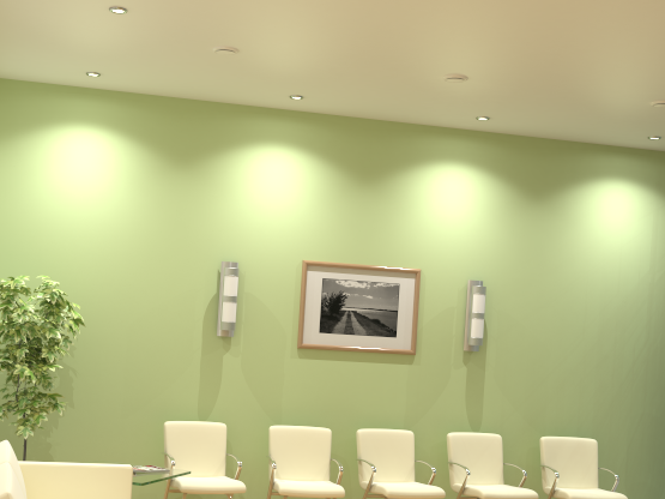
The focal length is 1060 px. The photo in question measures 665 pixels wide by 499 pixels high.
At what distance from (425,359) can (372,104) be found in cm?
211

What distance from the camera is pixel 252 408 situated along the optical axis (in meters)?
8.25

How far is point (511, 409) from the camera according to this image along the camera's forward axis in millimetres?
8920

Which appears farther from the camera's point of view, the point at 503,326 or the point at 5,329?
the point at 503,326

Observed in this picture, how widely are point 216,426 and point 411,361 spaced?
172cm

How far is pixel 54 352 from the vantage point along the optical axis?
23.5ft

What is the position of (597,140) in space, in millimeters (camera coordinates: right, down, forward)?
(2195, -892, 9151)

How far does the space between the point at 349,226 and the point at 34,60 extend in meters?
2.78

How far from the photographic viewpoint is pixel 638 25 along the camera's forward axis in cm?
588

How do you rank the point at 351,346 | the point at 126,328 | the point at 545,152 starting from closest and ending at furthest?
1. the point at 126,328
2. the point at 351,346
3. the point at 545,152

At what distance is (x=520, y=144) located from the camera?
9.06m

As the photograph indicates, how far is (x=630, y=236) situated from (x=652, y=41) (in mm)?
3431

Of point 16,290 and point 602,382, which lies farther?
point 602,382

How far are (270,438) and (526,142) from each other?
3284 millimetres

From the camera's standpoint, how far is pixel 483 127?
28.9 ft

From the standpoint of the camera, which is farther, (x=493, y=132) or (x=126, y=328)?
(x=493, y=132)

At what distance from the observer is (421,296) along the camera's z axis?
8.73 meters

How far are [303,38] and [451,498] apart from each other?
13.7 feet

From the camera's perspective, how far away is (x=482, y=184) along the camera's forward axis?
29.3ft

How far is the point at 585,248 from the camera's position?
9196 millimetres

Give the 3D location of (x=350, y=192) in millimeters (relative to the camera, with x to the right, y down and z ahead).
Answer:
(139, -451, 8596)

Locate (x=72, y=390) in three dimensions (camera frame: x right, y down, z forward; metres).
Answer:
(-1.96, 1.06, 7.84)

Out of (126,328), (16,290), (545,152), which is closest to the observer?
(16,290)
